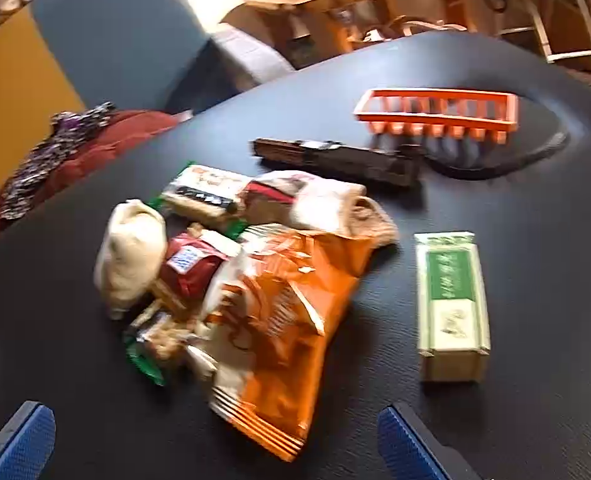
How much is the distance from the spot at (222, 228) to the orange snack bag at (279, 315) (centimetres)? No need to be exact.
14 centimeters.
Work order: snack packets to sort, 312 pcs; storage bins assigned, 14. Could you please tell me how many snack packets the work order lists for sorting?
312 pcs
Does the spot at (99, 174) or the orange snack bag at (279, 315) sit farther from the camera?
The spot at (99, 174).
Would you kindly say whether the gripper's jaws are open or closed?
Open
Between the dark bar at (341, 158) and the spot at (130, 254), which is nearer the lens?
The spot at (130, 254).
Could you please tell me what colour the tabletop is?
Dark grey or black
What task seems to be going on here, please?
Picking up or sorting tabletop items
